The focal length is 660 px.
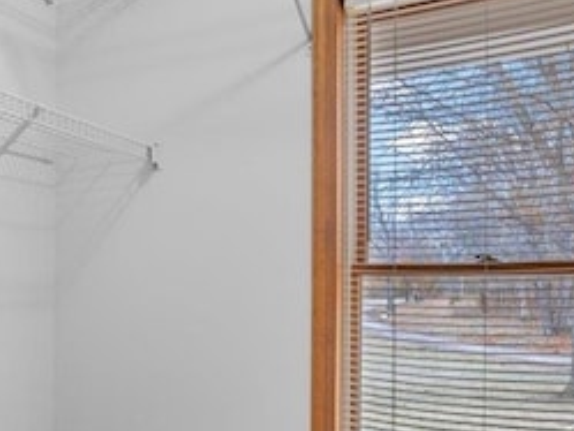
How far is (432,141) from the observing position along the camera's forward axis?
1.70 metres

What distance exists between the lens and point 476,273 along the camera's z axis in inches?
63.8

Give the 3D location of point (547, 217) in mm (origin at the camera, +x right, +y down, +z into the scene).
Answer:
(573, 16, 1591)

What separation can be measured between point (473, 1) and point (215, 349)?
108 cm

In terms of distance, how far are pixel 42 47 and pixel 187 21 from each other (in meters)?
0.50

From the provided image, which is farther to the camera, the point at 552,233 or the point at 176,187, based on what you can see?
the point at 176,187

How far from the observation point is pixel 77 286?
2027 mm

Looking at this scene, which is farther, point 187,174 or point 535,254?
point 187,174

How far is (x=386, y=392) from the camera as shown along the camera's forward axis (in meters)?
1.69

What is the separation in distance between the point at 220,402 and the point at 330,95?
0.87 metres

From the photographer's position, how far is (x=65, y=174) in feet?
6.81

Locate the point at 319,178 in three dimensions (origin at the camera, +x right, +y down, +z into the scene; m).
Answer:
(0.07, -0.09, 1.74)

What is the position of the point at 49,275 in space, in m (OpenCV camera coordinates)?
(-0.77, 0.19, 2.05)

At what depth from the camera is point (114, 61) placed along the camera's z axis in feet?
6.79

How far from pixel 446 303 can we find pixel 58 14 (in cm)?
151

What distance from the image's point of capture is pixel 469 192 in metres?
1.66

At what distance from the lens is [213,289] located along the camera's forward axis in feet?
6.07

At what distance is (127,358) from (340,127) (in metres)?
0.90

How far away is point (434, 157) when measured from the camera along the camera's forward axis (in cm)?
170

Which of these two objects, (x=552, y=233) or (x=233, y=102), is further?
(x=233, y=102)

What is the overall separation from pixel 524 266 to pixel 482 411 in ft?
1.15
